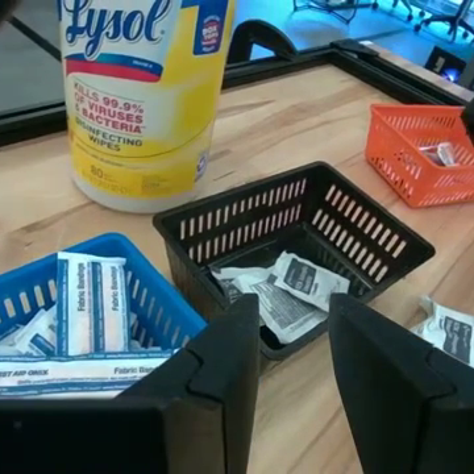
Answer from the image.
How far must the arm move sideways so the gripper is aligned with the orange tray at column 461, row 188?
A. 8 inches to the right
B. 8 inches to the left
A
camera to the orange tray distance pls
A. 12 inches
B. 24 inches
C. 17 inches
C
